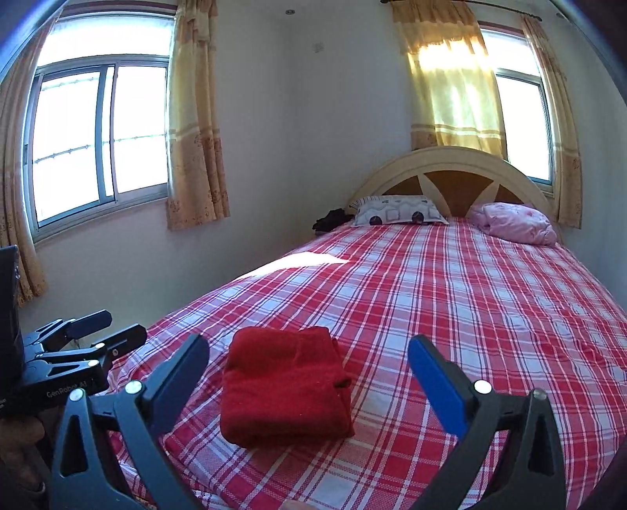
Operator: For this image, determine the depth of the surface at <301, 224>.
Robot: 95.8 inches
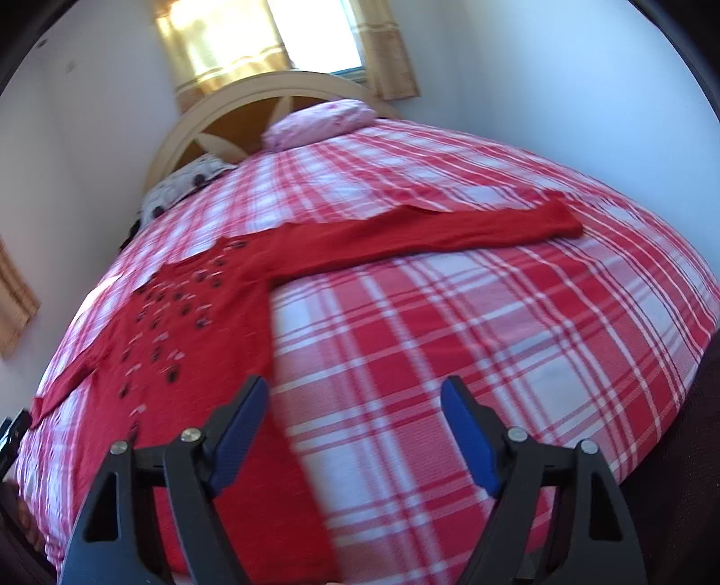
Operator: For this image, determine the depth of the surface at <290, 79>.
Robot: 49.9 inches
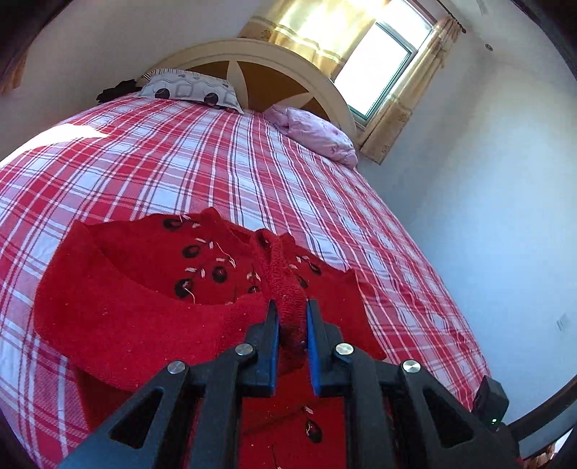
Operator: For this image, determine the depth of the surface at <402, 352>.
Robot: 13.2 inches
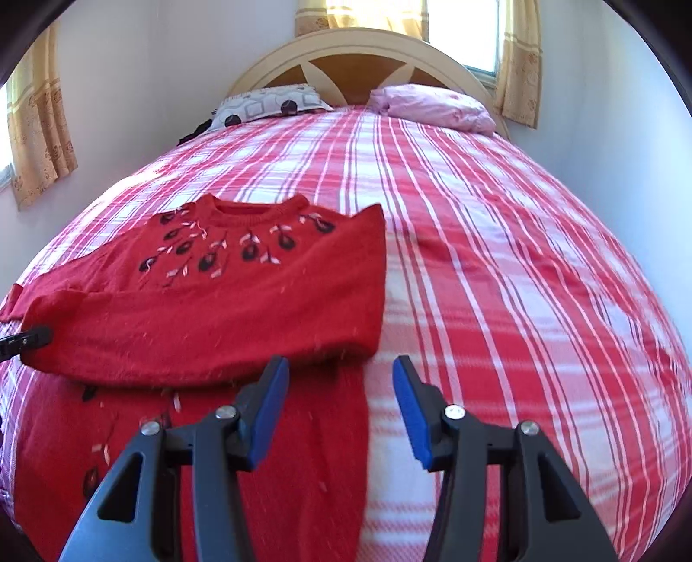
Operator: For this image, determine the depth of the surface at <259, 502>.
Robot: 4.3 inches
